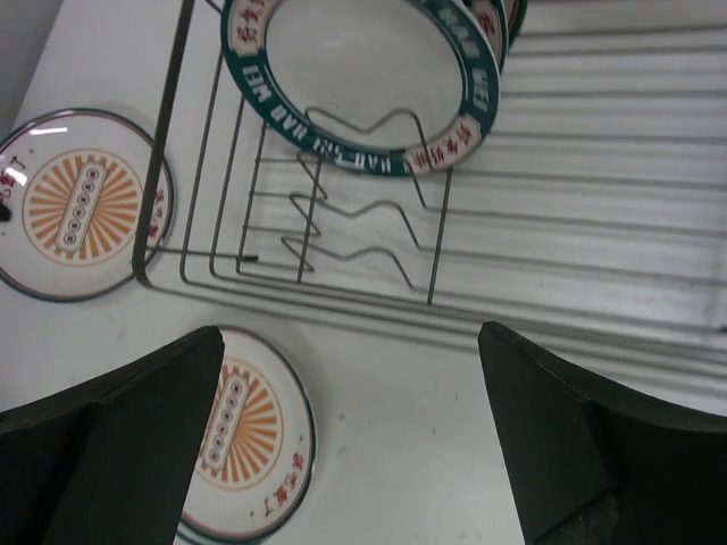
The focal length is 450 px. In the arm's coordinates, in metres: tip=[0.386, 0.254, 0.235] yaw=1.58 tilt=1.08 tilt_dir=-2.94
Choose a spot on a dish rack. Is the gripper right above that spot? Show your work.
Dish rack: at (576, 235)
Where the gripper would land: (450, 343)
Offset right in the picture ≈ 0.095 m
Offset up in the picture ≈ 0.075 m
Picture right, in the arm's axes = (cos(yaw), sin(yaw)) = (cos(1.58), sin(1.58)) = (-0.009, 1.000)
Picture up, in the arm's axes = (-sin(yaw), cos(yaw)) = (-1.000, -0.009)
Move = offset right * picture right + offset up * picture up = 0.095 * (-0.009, 1.000) + 0.075 * (-1.000, -0.009) = (-0.076, 0.094) m
New position = tip + move = (0.386, 0.254) + (-0.076, 0.094) = (0.310, 0.348) m
Length of the move = sqrt((-0.076)^2 + 0.094^2) = 0.121 m
Lined up (within 0.02 m)? 0.121 >= 0.02, so no
